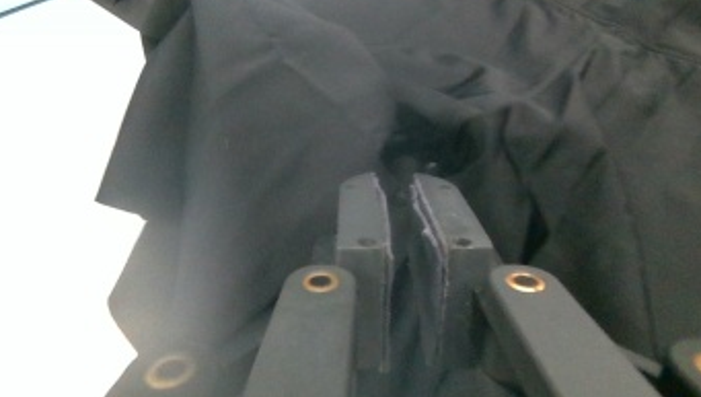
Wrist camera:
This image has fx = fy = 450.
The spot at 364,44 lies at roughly 9.1 in from the camera.
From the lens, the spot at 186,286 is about 5.0 in away.
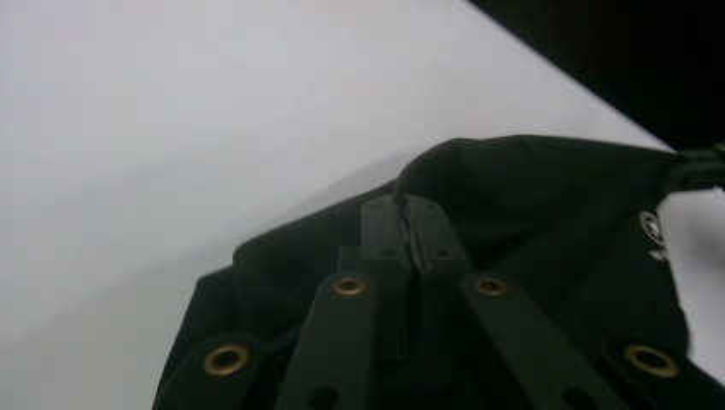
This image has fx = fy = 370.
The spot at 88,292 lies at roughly 5.7 in from the camera.
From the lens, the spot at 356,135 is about 10.1 in away.
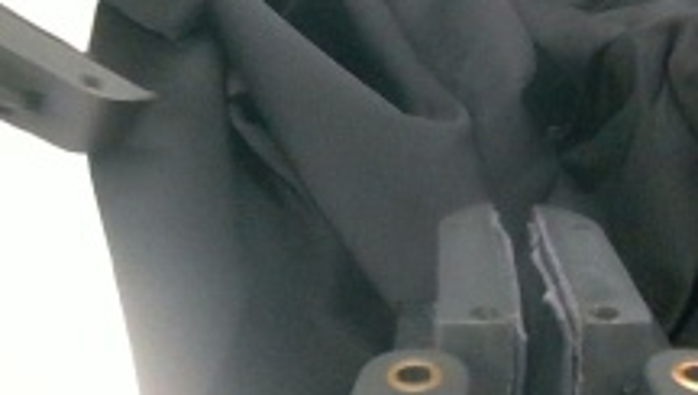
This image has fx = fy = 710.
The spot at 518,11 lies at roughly 6.2 in from the camera.
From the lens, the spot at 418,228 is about 5.3 in away.
